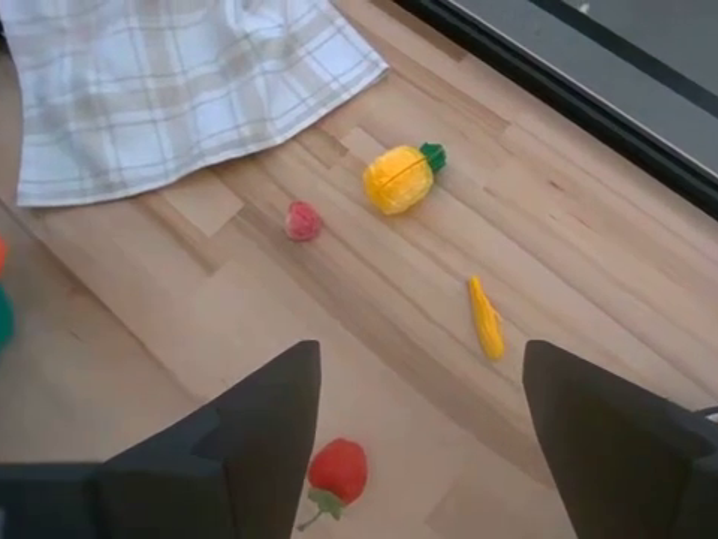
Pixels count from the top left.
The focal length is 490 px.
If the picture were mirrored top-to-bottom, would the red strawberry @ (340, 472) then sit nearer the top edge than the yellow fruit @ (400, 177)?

Yes.

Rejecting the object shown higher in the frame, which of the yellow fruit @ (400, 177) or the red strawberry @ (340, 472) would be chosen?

The red strawberry.

